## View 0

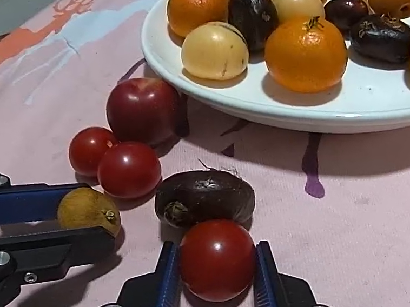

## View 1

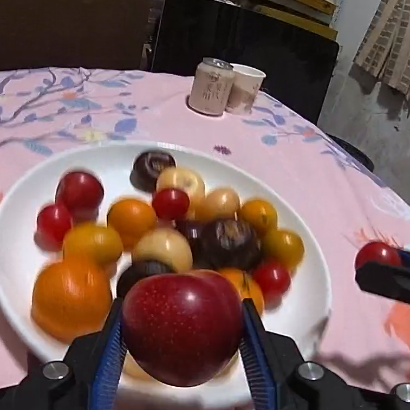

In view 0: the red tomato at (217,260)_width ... 27 mm
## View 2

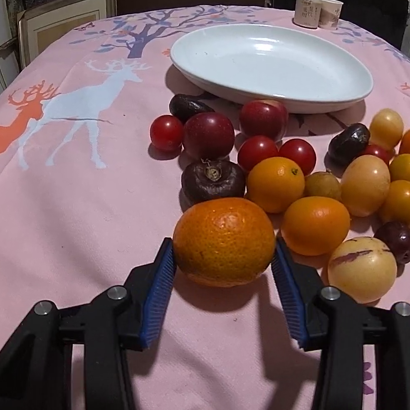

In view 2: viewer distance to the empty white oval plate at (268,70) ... 308 mm
